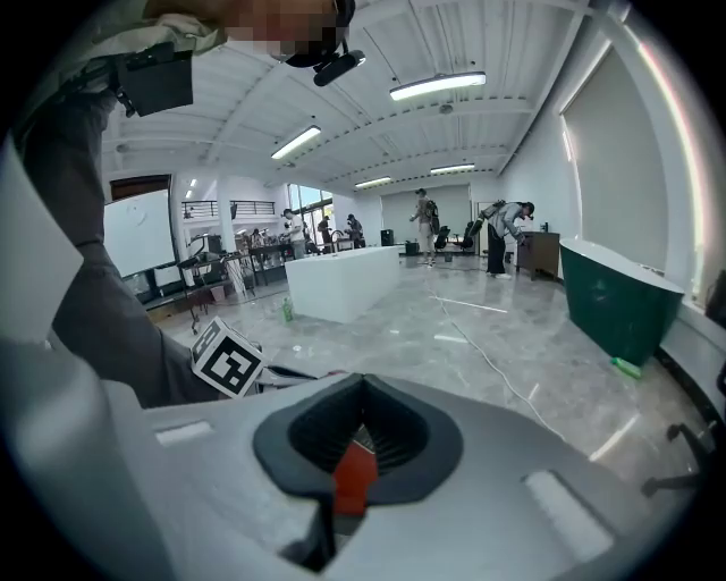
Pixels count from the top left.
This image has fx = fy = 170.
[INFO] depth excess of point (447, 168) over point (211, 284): 3ft
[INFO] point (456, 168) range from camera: 12ft
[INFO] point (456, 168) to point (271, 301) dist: 17ft
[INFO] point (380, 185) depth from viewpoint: 17ft
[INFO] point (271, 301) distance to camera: 8ft
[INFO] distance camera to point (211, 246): 10ft
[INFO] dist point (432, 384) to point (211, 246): 15ft
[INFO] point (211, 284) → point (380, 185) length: 19ft
